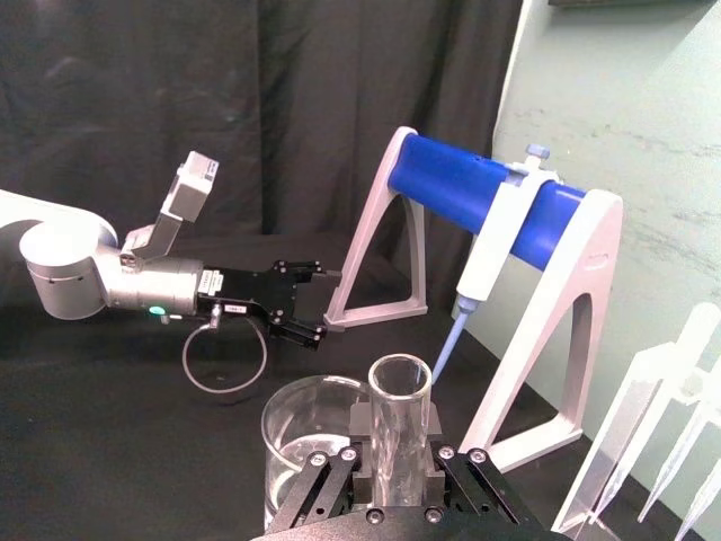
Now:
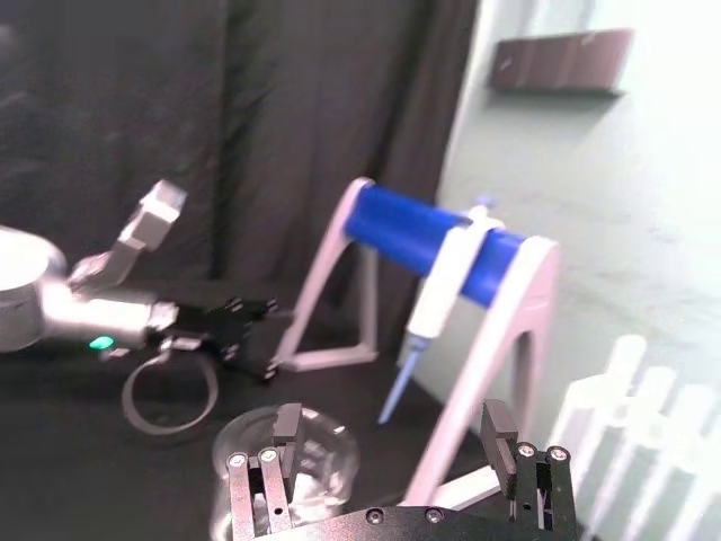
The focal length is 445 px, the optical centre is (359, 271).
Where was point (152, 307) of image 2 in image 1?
[199, 275]
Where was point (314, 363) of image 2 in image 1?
[365, 318]
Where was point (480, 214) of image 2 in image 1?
[534, 166]
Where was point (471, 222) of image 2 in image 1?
[525, 174]
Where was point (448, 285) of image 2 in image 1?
[500, 248]
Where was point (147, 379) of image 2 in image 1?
[202, 341]
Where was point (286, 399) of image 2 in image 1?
[335, 360]
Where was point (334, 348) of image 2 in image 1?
[384, 303]
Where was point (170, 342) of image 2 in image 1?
[218, 309]
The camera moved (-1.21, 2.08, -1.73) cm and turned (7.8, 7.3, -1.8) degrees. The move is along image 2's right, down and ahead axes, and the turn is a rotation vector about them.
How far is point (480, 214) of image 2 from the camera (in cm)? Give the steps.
Match in image 1: (534, 166)
Lens distortion: small
With the camera's turn undone = (534, 166) rotated by (-7.8, -7.3, 1.8) degrees = (470, 236)
Parallax in y = 236 − 214 = 22 px
Pixels from centre = 236 − 271 = -35 px
Depth = (focal length × move down − pixels from centre × move ahead) ÷ parallax = (445 × 2.08 − (-35) × (-1.73)) ÷ 22 = (925.6 − 60.55) ÷ 22 = 865.05 ÷ 22 = 39.3 cm
